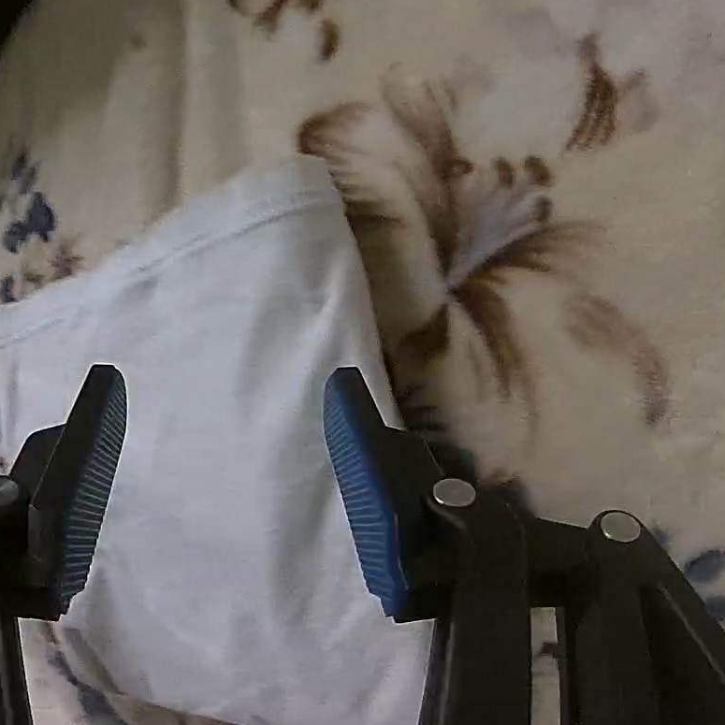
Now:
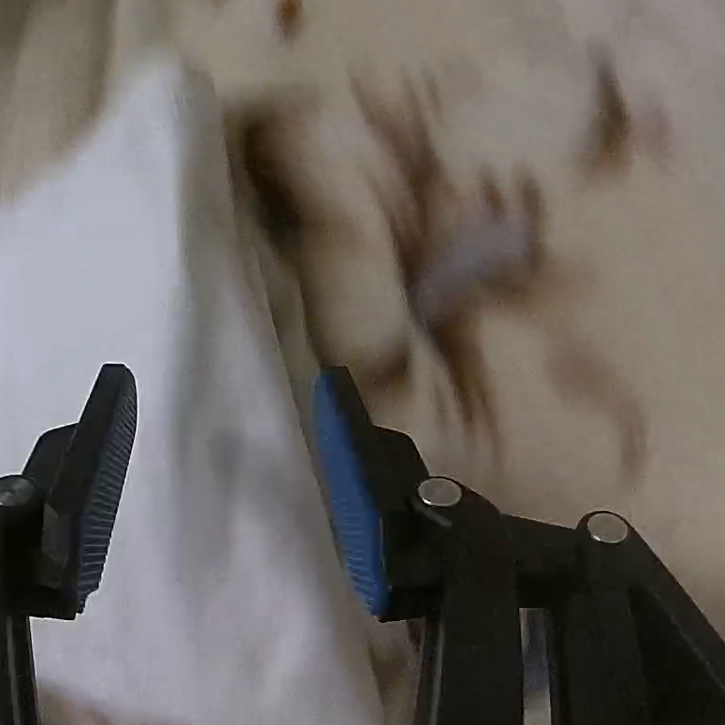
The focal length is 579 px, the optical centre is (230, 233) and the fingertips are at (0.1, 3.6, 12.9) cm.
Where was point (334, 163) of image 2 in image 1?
[373, 160]
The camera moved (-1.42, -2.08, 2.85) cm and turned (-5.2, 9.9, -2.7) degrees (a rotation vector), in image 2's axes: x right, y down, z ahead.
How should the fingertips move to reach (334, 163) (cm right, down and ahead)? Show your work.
Same point in image 1: (373, 160)
Lens distortion: small
With the camera's turn undone = (373, 160) rotated by (5.2, -9.9, 2.7) degrees = (276, 113)
Parallax in x = 276 - 334 = -58 px
Pixels from centre = 276 - 230 = 46 px
Depth = (focal length * move right - pixels from centre * move ahead) / parallax = (579 * (-1.42) - 46 * 2.85) / (-58) = (-822.18 - 131.1) / (-58) = -953.28 / (-58) = 16.4 cm
Right of the camera = (x - centre x) * depth / focal length = (334 - 230) * 16.4 / 579 = 2.9 cm
Down from the camera = (y - centre y) * depth / focal length = (163 - 233) * 16.4 / 579 = -2.0 cm
Offset = (right, down, depth) - fingertips = (2.9, -2.0, 16.4) - (0.1, 3.6, 12.9) = (2.8, -5.6, 3.5) cm
Between the fingers? no
